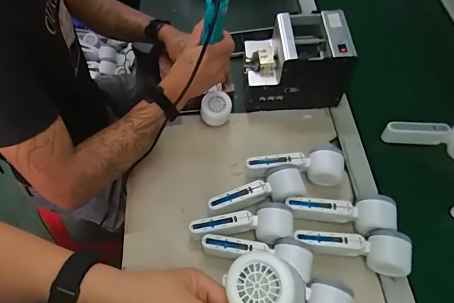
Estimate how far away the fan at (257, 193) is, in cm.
64.5
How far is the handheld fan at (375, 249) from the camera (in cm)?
57.5
